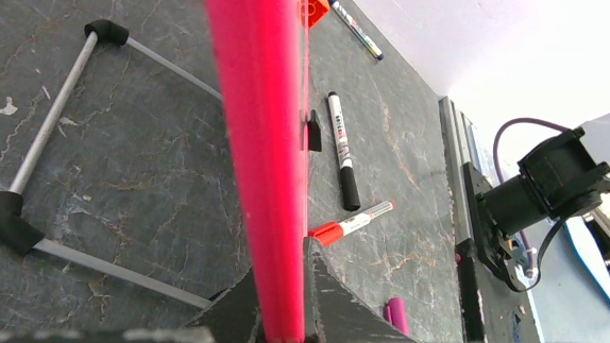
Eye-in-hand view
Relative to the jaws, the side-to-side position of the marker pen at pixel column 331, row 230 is 2.6 cm right.
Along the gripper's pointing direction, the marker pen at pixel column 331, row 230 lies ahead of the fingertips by 10.1 cm.
